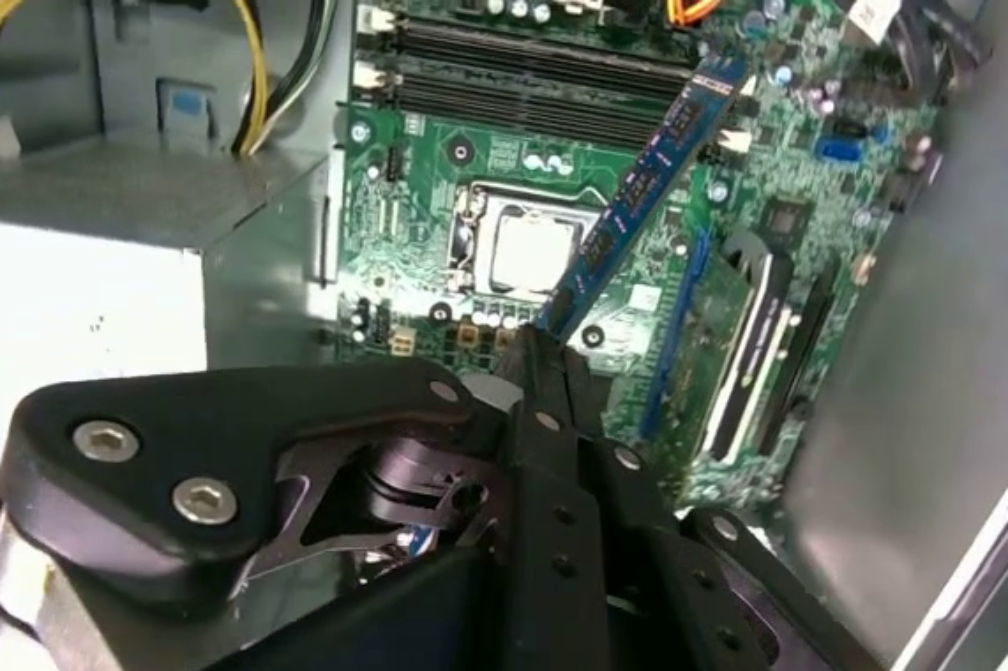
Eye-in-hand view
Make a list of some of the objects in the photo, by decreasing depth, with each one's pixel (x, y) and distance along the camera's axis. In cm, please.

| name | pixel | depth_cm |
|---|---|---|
| green expansion card | [486, 138] | 29.7 |
| yellow cable | [260, 83] | 26.3 |

